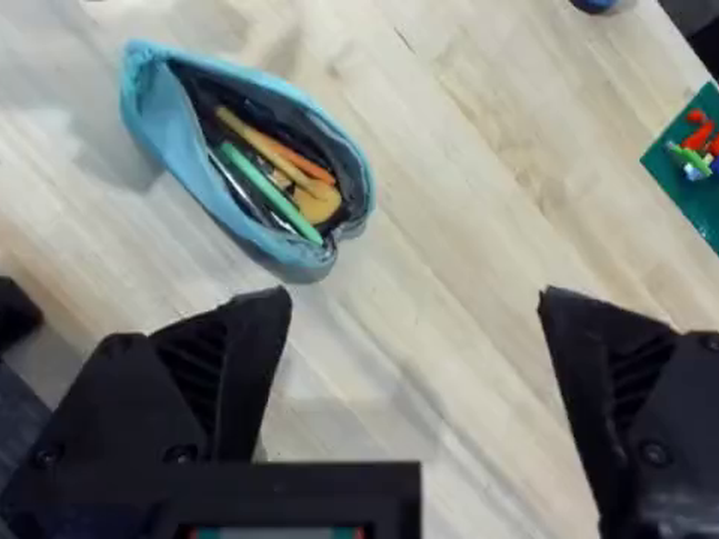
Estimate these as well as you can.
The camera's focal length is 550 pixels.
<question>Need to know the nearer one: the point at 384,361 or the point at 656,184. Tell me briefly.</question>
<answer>The point at 384,361.</answer>
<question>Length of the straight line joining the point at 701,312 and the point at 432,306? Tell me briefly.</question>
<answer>Roughly 32.8 centimeters.</answer>
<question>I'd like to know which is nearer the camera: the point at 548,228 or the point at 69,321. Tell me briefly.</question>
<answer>Looks like the point at 69,321.</answer>
